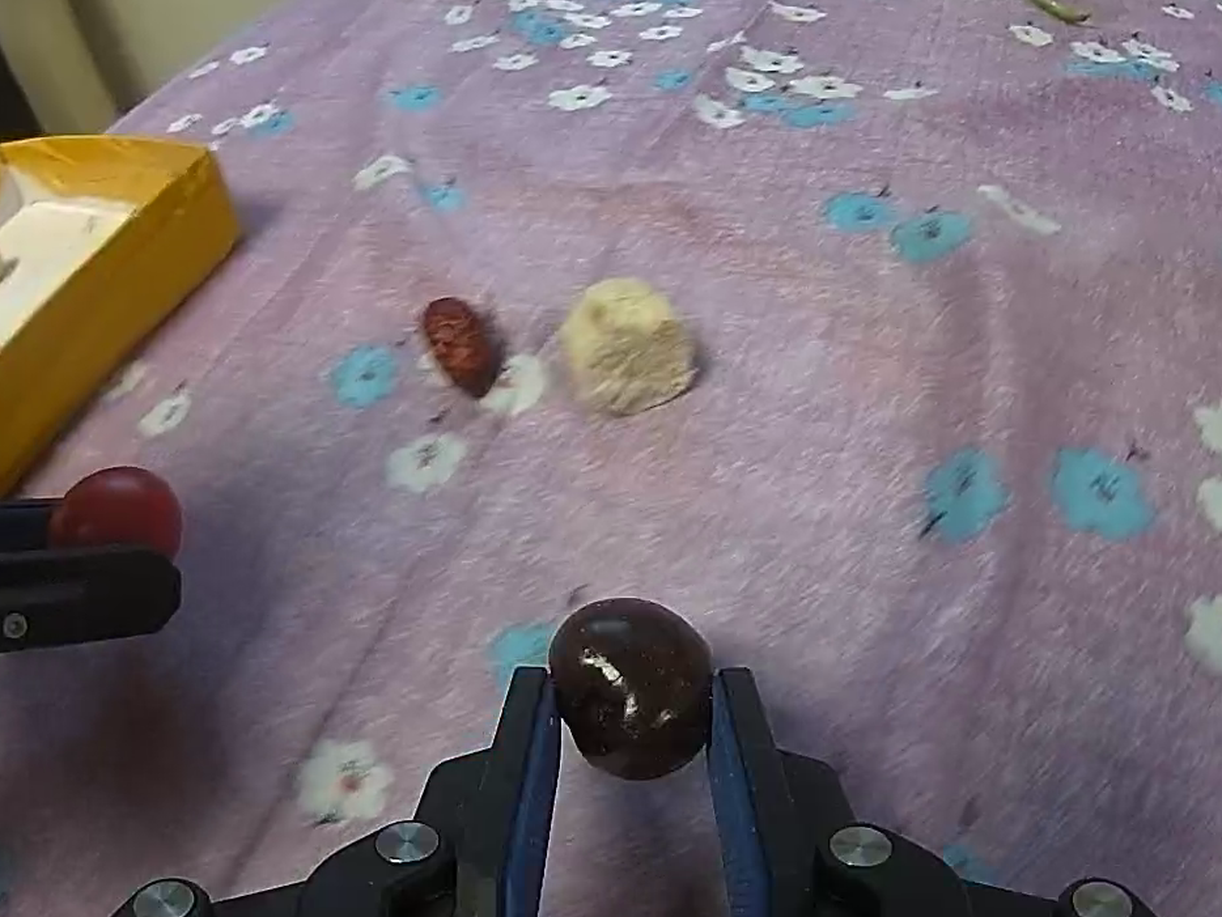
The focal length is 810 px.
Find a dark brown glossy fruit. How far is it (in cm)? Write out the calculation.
Position in the image: (629, 686)
Endpoints: (631, 599), (631, 780)
Apparent size = 780 − 599 = 181 px
Physical size ≈ 2.7 cm
Depth = focal length × physical size / apparent size = 810 × 2.7 / 181 = 12.1 cm
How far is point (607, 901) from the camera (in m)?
0.123
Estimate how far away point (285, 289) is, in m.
0.249
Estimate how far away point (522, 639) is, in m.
0.157
